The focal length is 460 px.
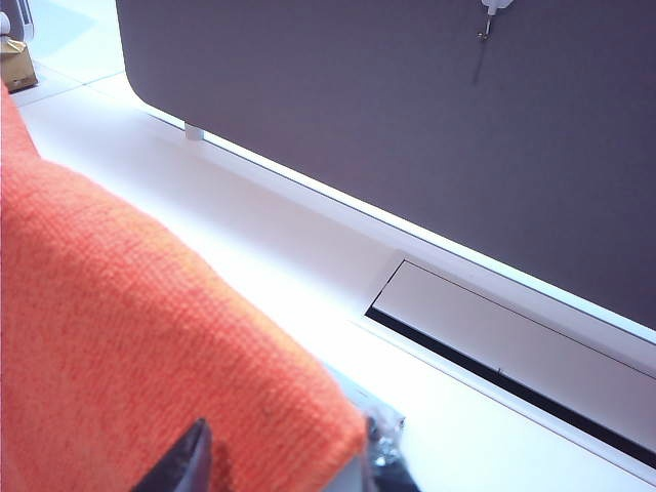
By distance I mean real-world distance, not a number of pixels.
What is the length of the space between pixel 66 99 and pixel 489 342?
1.987 feet

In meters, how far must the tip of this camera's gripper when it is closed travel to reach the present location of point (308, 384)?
0.009

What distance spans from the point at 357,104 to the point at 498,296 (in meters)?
0.23

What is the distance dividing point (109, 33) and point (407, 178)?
661 millimetres

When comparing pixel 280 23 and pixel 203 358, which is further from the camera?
pixel 280 23

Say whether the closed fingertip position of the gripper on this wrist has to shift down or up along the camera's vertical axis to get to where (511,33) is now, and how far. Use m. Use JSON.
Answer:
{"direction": "up", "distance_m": 0.195}

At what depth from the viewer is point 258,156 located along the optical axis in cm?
58.7

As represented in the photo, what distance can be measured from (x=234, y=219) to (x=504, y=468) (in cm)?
33.1

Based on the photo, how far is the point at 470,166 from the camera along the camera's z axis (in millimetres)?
423

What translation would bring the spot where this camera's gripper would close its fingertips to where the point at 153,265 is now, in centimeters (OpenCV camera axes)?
(-3.6, -3.2, 2.2)

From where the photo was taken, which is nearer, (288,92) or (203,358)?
(203,358)

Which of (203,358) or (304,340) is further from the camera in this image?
(304,340)

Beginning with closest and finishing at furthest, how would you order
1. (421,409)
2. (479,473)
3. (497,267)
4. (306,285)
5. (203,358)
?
(203,358), (479,473), (421,409), (306,285), (497,267)

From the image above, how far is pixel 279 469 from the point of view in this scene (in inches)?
3.76

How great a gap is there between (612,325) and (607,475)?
0.16m

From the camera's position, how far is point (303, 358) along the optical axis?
106 mm

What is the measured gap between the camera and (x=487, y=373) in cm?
38.5

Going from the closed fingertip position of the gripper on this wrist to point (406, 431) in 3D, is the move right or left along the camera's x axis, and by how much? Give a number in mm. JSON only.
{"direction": "right", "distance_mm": 61}

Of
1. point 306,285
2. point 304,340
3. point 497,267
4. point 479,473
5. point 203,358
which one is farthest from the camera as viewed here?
point 497,267

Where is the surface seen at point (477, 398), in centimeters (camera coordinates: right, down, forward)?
(11.3, 12.1, 36.8)

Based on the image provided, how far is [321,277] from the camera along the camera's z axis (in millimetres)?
444

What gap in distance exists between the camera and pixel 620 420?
0.37 m

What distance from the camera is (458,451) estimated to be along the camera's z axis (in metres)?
0.33

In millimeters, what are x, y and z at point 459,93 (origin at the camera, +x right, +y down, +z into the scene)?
(106, -127, 394)

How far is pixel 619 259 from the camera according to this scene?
0.40 m

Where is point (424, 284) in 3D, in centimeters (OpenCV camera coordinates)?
(8.9, 3.9, 45.5)

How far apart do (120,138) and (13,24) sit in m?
0.25
